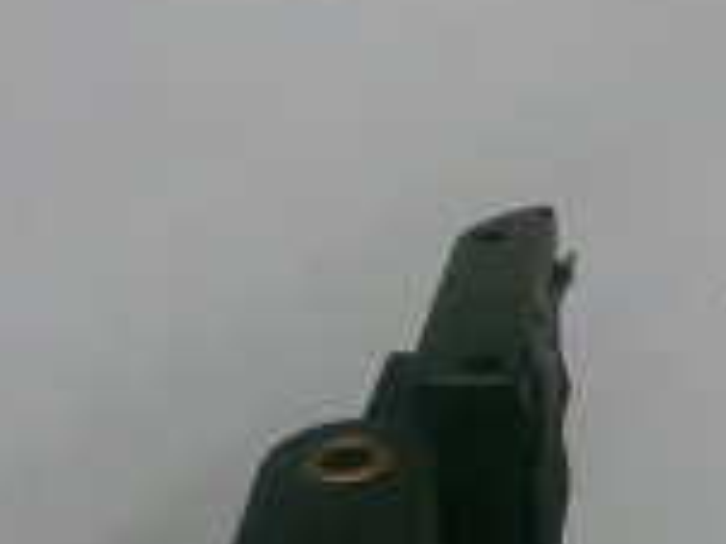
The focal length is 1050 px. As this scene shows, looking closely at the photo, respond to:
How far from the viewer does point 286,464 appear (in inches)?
3.03

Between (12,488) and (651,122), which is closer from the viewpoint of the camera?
(12,488)

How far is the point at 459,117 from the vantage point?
214mm

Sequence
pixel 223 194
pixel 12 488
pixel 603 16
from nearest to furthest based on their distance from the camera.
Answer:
pixel 12 488
pixel 223 194
pixel 603 16

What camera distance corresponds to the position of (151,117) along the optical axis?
0.22 m

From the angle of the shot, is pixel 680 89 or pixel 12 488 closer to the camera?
pixel 12 488

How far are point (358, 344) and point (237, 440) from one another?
26 mm

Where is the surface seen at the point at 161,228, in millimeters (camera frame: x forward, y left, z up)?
(203, 35, 8)

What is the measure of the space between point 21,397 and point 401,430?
0.400ft

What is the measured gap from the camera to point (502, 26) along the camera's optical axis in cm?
22.7

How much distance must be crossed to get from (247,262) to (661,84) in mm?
94

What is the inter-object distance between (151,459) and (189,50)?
8.8 cm

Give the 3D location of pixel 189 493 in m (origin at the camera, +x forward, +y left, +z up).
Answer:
(0.176, 0.026, -0.035)

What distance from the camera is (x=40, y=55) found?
0.23m

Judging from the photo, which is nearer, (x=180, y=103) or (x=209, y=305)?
(x=209, y=305)

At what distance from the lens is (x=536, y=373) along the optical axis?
8.5 cm

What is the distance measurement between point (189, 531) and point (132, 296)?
0.04 metres

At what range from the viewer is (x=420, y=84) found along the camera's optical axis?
0.718 ft

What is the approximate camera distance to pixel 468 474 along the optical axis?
80 mm

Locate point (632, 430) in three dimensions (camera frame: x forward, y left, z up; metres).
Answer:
(0.177, -0.047, -0.028)

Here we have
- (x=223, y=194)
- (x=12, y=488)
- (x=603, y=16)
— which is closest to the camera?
(x=12, y=488)

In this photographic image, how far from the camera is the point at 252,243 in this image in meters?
0.20

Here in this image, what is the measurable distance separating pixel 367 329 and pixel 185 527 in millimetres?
44
